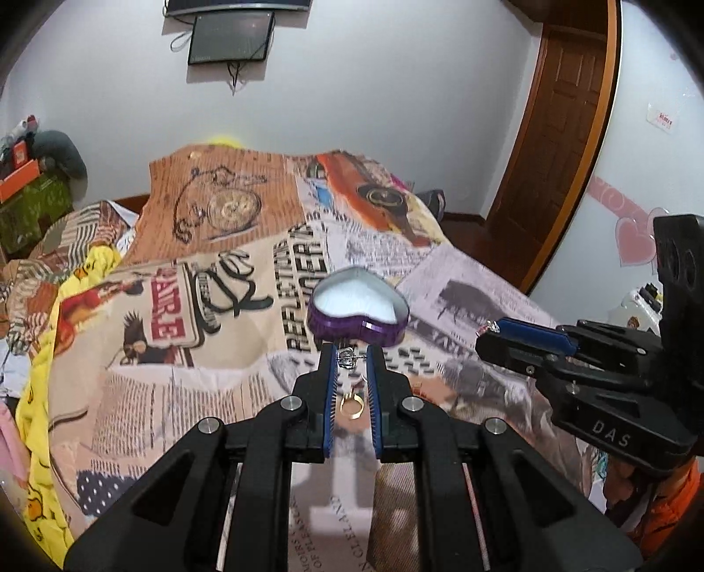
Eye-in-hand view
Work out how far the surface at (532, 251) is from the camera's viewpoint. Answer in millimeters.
1698 millimeters
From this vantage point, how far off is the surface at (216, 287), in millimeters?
309 millimeters
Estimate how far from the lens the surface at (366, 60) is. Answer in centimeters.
111.1 centimeters
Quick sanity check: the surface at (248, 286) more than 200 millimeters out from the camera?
Yes
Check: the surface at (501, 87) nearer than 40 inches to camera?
No
